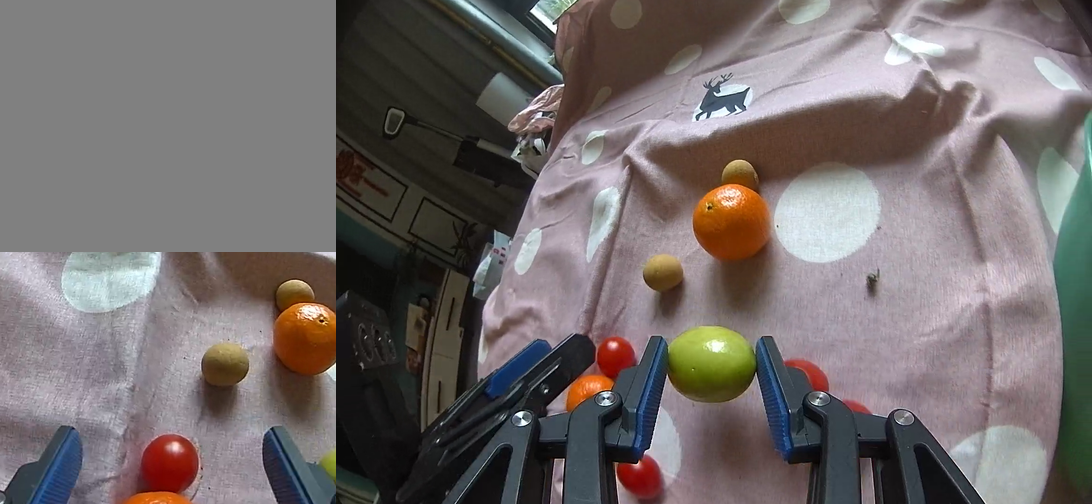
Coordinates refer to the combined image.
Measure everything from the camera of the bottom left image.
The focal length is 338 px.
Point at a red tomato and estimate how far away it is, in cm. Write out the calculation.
Location: (170, 463)
Opposite edges: (140, 461), (199, 465)
Size in the image = sqrt((199 - 140)**2 + (465 - 461)**2) = 59 px
Real size ~ 2.6 cm
Distance = focal length * real size / size in the image = 338 * 2.6 / 59 = 14.9 cm
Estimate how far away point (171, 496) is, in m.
0.126
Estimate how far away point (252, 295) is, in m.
0.236
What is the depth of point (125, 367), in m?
0.151
